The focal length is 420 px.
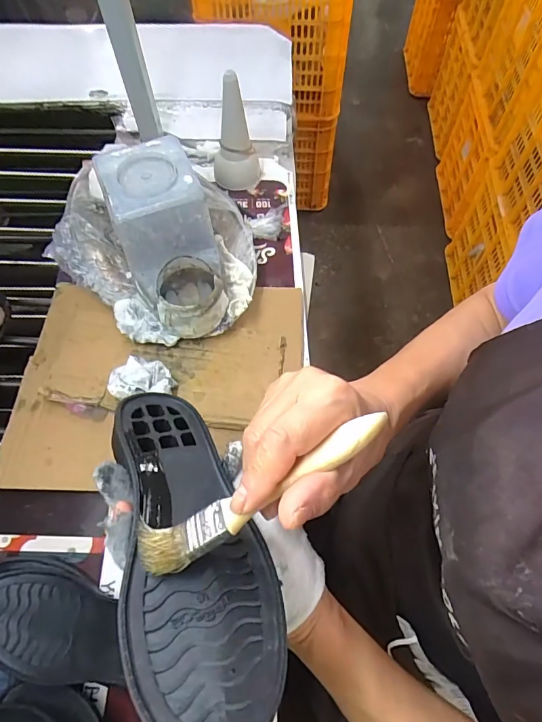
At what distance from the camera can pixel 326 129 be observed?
1.350 m

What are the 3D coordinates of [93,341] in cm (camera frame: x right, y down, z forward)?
(-21.2, -2.4, 50.0)

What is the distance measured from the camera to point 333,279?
1.524 m

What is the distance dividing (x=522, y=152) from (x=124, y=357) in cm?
110.6

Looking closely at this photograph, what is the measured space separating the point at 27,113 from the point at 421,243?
1.326 m

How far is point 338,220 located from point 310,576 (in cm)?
155.4

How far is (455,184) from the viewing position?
152.5 centimetres

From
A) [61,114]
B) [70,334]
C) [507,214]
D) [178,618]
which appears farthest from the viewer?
[507,214]

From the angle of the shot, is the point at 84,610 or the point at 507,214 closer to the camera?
the point at 84,610

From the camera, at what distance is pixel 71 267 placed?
526mm

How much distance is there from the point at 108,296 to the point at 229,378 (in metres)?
0.191

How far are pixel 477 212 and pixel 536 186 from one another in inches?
12.66

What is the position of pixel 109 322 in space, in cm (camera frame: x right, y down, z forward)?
(-19.8, -4.8, 51.2)

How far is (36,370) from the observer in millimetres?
486

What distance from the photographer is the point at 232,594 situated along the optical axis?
218 millimetres

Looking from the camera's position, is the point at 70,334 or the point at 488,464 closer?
the point at 488,464

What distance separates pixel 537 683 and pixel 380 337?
1275mm

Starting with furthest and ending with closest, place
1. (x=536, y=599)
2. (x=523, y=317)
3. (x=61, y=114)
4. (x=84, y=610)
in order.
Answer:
(x=61, y=114) → (x=84, y=610) → (x=523, y=317) → (x=536, y=599)

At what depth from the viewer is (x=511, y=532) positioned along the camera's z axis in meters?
0.195

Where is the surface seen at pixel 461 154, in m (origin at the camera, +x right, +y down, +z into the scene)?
(0.675, -0.735, 1.485)

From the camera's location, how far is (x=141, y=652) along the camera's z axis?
18.8cm

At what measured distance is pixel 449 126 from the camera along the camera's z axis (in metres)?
1.603
